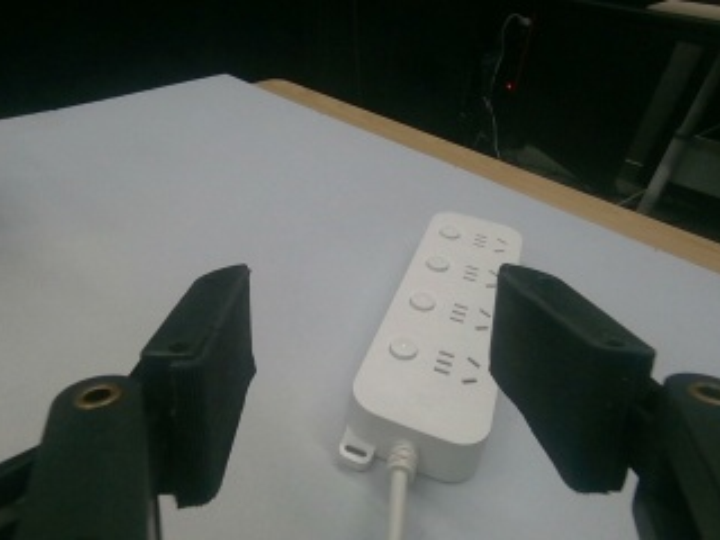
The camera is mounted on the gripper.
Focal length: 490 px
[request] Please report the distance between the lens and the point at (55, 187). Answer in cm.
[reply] 41.0 cm from the camera.
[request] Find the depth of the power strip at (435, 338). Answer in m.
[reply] The depth is 0.269 m.
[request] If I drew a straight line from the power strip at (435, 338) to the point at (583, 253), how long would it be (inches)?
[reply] Roughly 8.4 in.
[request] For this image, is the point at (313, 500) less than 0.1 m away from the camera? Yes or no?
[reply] no
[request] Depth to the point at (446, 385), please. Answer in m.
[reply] The point at (446, 385) sits about 0.242 m away.
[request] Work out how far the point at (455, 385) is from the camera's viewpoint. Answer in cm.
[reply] The camera is 24.3 cm from the point at (455, 385).
